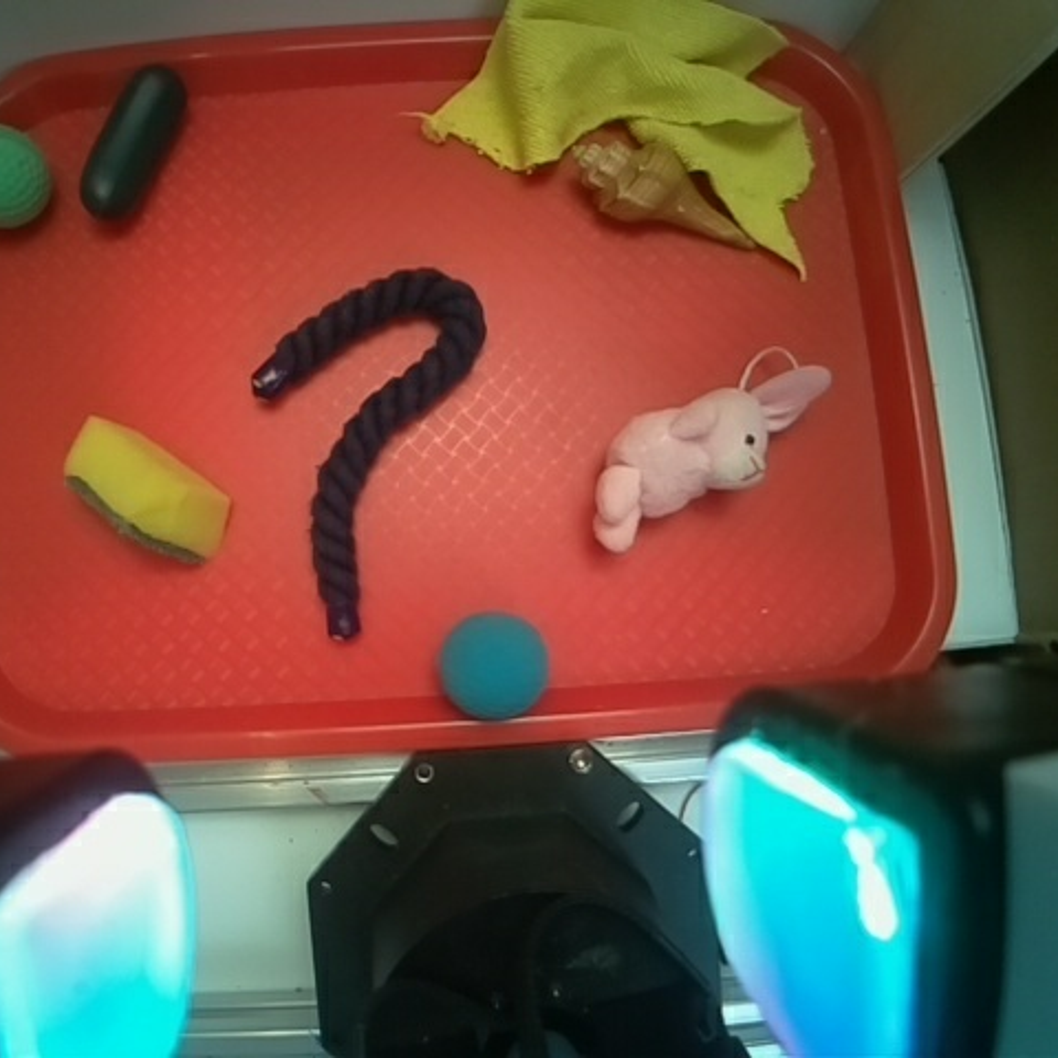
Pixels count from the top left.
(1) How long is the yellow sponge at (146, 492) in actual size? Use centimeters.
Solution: 6.6 cm.
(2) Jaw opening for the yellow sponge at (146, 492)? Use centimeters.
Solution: 3.4 cm.
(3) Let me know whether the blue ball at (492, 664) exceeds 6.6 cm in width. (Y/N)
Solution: N.
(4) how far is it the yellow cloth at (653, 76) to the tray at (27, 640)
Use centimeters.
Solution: 34.4 cm.
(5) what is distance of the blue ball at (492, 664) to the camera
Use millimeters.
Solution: 266 mm.
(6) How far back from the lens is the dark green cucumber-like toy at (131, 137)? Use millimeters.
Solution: 288 mm.
